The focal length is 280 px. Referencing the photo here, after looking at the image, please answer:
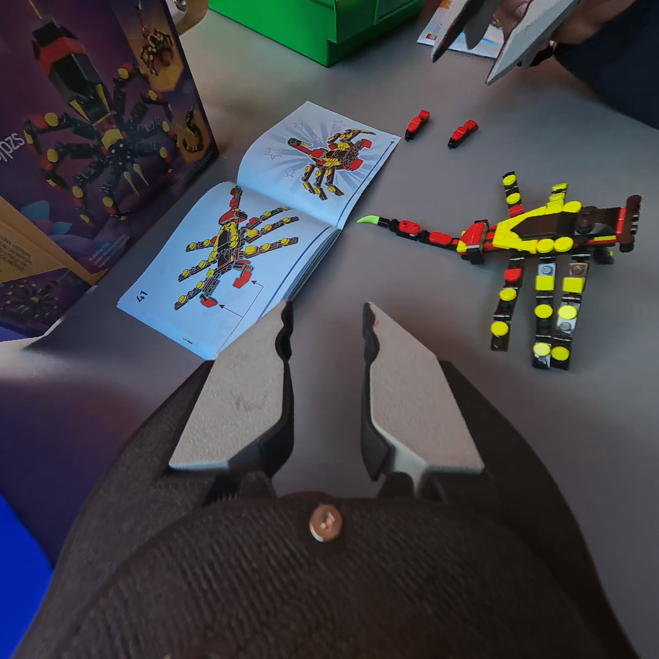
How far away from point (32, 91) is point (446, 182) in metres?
0.267

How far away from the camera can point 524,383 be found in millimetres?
170

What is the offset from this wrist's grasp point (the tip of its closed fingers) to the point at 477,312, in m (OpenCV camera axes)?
(0.102, 0.003, 0.038)

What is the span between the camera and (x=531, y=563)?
0.047 meters

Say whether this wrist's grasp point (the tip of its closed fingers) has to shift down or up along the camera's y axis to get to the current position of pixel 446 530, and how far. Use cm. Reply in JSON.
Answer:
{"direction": "down", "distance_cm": 5.1}

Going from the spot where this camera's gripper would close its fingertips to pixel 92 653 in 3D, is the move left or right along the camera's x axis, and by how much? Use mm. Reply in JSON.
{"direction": "left", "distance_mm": 31}

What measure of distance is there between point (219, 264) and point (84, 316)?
97mm

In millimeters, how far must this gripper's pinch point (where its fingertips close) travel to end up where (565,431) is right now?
155

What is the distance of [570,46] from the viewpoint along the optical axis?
0.869 ft

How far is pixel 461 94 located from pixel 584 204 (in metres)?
0.174

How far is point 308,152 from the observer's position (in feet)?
0.792

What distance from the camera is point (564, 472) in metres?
0.151

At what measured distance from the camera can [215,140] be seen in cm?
26.2

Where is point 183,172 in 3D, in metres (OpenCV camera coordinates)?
(-0.118, -0.127, 0.223)

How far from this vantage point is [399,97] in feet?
0.955

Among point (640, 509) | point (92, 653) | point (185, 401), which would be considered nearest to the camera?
point (92, 653)

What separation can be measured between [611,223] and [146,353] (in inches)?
10.75

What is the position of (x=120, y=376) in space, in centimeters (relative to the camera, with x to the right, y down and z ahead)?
(-12.9, 2.9, 17.0)

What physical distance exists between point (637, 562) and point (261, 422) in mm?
200

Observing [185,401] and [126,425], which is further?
[126,425]

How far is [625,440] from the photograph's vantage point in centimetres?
15.7

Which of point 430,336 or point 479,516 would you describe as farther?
point 430,336

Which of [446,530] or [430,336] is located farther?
[430,336]

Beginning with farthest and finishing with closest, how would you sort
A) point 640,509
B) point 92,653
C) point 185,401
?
point 640,509
point 185,401
point 92,653

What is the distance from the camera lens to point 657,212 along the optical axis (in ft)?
0.747

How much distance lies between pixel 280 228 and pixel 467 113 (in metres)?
0.244

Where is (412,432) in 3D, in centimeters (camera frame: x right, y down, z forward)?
(2.1, 2.6, 7.0)
